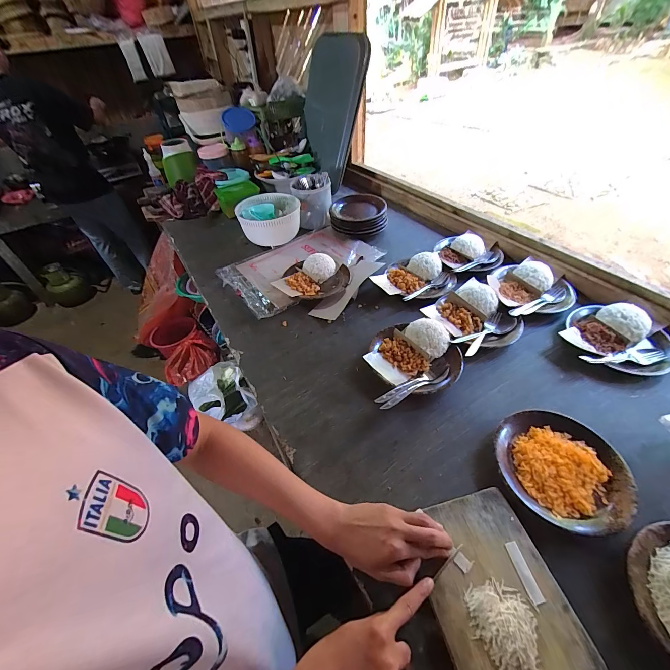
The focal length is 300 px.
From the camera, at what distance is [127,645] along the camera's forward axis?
0.647ft

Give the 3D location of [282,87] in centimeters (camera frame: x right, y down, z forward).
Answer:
(-22.2, -105.5, 129.9)

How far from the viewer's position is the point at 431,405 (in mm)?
583

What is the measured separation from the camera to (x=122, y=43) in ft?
6.121

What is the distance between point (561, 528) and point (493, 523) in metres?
0.090

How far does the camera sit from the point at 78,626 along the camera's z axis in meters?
0.179

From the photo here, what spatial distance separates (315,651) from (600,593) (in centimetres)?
35.5

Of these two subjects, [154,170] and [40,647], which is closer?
[40,647]

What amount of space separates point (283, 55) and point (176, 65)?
1140 millimetres

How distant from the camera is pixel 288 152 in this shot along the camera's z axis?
4.209 feet

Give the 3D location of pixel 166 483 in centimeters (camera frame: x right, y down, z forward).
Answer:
(-16.9, 15.0, 30.8)

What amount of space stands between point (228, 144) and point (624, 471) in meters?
1.596

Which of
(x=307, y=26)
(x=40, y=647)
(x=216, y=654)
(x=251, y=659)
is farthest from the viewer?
(x=307, y=26)

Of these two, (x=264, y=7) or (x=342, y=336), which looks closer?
(x=342, y=336)

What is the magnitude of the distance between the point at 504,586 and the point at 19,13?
118.40 inches

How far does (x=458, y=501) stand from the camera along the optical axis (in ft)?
1.507

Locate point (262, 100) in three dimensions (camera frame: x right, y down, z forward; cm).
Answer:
(-32.1, -103.5, 134.6)

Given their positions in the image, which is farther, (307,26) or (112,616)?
(307,26)

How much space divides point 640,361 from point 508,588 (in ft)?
1.731

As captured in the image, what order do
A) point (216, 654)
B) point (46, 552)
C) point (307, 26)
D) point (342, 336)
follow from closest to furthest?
point (46, 552) → point (216, 654) → point (342, 336) → point (307, 26)

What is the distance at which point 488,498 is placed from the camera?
456mm

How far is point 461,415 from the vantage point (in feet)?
1.860

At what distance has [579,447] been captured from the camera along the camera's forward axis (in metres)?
0.495
